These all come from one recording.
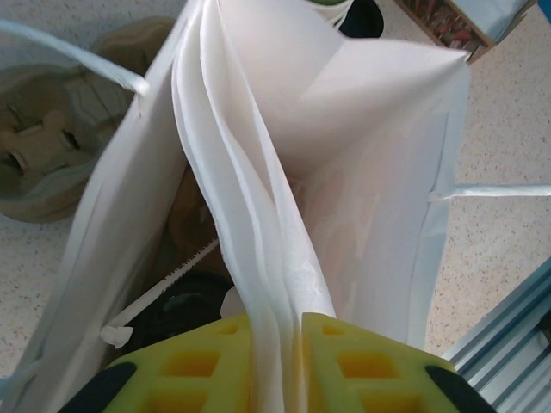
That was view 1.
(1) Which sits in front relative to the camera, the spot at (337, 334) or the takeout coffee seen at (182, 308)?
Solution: spot at (337, 334)
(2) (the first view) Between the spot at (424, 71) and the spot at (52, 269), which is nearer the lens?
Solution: spot at (424, 71)
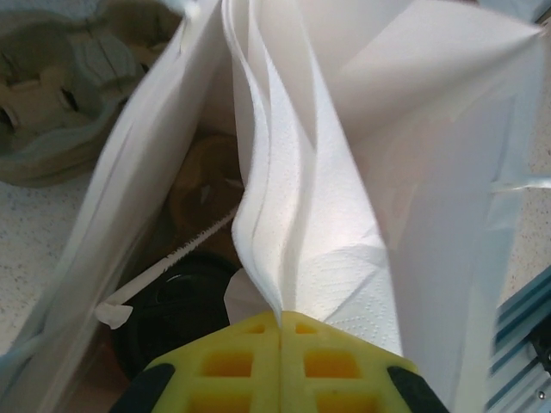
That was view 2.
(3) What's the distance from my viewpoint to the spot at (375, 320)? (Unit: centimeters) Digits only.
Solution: 10.1
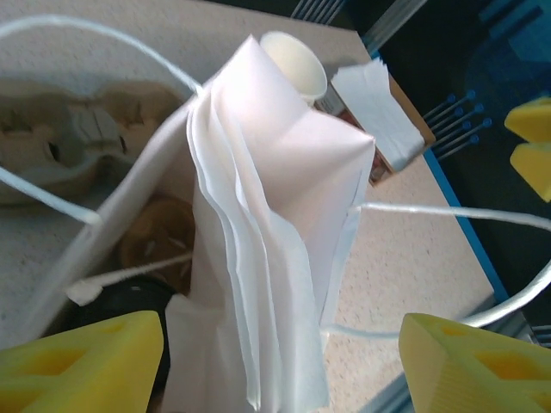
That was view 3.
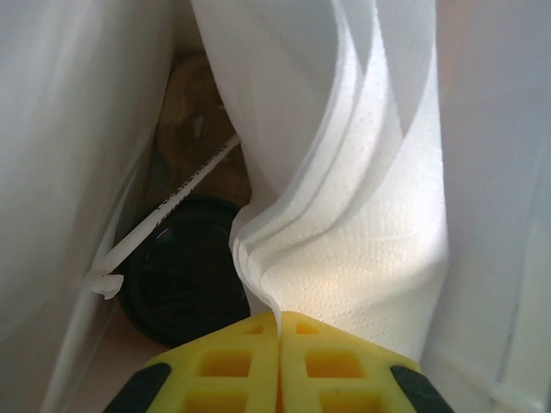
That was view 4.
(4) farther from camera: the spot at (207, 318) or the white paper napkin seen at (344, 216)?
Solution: spot at (207, 318)
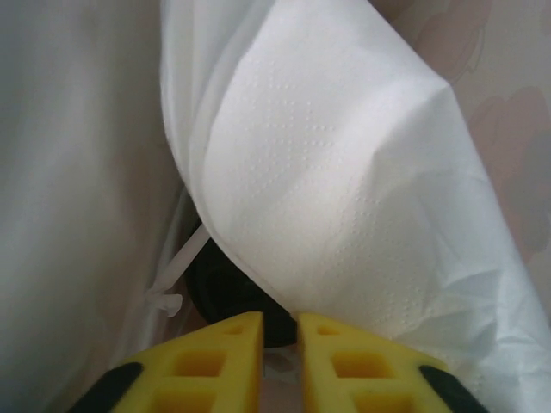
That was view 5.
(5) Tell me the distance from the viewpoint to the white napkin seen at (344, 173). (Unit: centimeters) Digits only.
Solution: 8.4
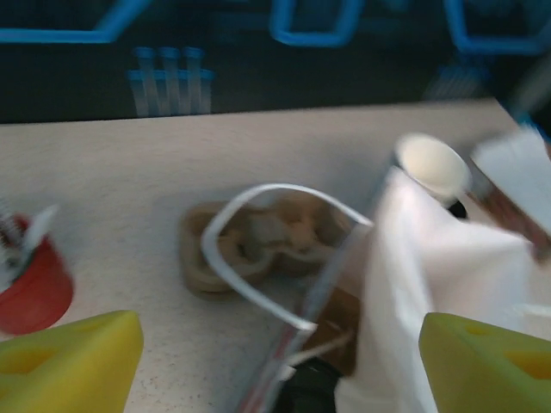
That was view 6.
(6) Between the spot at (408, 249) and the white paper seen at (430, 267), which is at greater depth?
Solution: white paper seen at (430, 267)
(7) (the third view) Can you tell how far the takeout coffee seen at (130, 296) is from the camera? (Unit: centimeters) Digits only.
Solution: 23.8
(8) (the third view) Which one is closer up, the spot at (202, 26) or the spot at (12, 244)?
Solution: spot at (12, 244)
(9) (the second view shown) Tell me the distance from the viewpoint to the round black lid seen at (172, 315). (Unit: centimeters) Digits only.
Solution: 19.4
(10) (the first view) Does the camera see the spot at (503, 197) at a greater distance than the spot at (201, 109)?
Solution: Yes.
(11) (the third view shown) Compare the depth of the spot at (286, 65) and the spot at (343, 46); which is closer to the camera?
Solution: spot at (286, 65)
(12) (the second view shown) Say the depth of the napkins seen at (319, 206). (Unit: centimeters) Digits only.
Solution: 10.1
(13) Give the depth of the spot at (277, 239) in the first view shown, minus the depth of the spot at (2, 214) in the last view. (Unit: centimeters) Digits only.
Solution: -23.7
